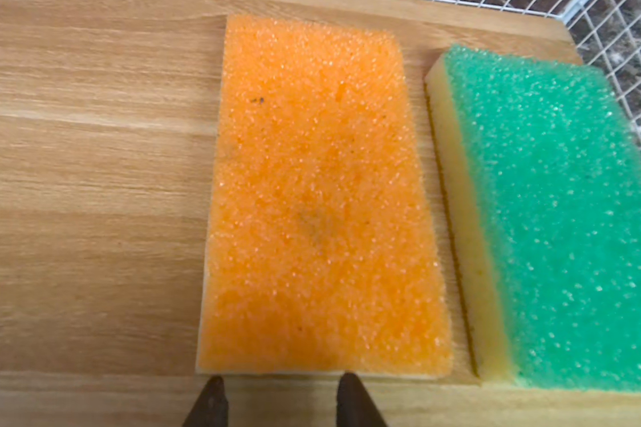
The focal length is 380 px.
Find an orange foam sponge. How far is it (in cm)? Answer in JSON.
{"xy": [325, 287], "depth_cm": 10.6}
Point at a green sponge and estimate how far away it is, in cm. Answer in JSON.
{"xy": [588, 306], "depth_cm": 11.3}
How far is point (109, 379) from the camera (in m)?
0.105
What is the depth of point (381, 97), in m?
0.141
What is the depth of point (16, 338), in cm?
10.7
